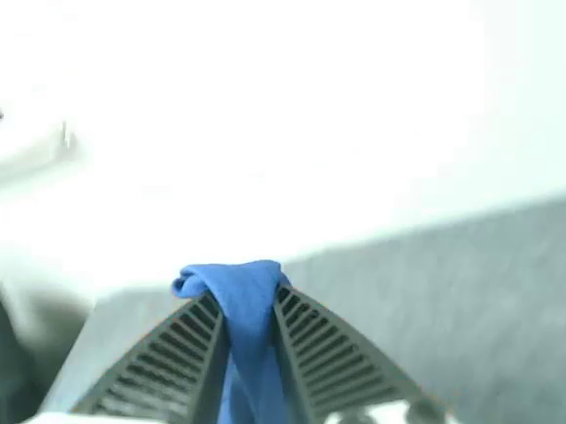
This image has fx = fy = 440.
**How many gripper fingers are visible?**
Two fingers.

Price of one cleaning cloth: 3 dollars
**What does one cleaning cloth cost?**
One cleaning cloth costs 3 dollars.

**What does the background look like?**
It is a blurry grey surface with a bright white area above it.

**Tell me how far into the scene the point at (266, 299) sits, measured from the camera.**
4.9 inches

**Is the point at (73, 234) further back in the scene than the point at (243, 6)?**
yes

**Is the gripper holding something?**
Yes, it is holding a piece of cloth.

**What distance separates the spot located at (242, 306) from the camera?**
4.7 inches

